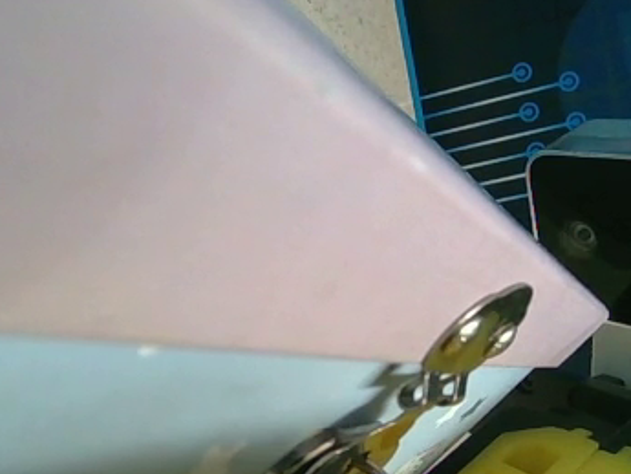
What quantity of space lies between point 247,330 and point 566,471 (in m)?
0.10

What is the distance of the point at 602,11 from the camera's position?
2.042 feet

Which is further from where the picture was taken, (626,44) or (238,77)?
(626,44)

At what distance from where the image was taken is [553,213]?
15.9 cm

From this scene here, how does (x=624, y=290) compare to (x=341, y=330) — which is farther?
(x=624, y=290)

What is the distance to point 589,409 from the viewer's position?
165 mm

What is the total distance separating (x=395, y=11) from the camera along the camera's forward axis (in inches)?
24.35

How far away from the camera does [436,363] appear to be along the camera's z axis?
0.269 ft

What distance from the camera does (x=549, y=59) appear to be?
0.64 meters

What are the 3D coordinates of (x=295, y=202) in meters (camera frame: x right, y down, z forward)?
(-0.001, -0.002, 0.051)

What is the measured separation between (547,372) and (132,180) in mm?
157

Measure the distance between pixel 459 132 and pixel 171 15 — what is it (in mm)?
655

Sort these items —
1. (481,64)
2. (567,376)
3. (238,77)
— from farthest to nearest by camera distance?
1. (481,64)
2. (567,376)
3. (238,77)

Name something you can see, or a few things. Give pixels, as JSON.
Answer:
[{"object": "pale blue tin box", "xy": [61, 132]}]

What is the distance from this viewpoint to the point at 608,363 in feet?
0.58

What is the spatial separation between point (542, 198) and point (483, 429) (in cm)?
5.4

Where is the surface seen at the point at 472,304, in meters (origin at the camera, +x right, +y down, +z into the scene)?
(0.018, 0.008, 0.079)

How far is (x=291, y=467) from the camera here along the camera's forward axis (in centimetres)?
7.8
